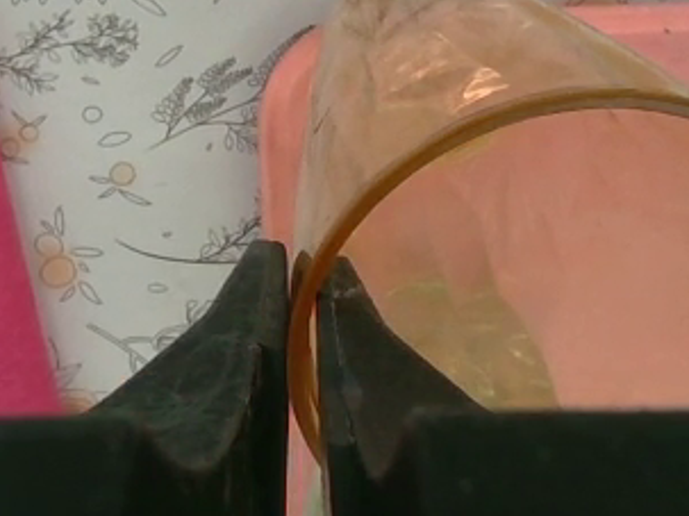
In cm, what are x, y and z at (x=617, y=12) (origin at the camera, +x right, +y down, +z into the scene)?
(8.7, -7.9, 28.3)

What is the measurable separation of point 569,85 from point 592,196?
5.9 centimetres

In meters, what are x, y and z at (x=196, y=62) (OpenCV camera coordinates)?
(-0.049, -0.065, 0.291)

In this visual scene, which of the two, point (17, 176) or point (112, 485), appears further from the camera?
point (17, 176)

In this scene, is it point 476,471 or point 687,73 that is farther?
point 687,73

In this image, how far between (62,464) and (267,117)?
26.2cm

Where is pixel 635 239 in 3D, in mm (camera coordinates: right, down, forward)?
(56, -4, 175)

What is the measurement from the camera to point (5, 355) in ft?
0.974

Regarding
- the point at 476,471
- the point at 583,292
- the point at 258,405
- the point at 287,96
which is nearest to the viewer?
the point at 476,471

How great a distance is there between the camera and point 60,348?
31.8cm

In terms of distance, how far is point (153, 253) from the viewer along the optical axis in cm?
30.9

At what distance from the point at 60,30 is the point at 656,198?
0.204m

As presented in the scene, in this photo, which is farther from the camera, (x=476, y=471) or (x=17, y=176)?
(x=17, y=176)

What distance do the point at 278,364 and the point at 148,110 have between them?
20.8cm

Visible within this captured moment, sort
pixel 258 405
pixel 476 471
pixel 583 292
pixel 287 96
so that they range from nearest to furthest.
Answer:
pixel 476 471, pixel 258 405, pixel 583 292, pixel 287 96

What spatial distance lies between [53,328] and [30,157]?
6.2 cm

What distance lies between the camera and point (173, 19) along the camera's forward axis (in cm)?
28.7

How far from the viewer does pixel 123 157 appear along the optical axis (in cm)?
29.9

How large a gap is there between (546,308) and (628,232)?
0.024 metres

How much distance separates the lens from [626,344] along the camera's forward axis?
17.6 cm

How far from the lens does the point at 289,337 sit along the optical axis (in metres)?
0.127

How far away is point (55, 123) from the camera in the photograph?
296 millimetres

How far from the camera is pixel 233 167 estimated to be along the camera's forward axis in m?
0.301
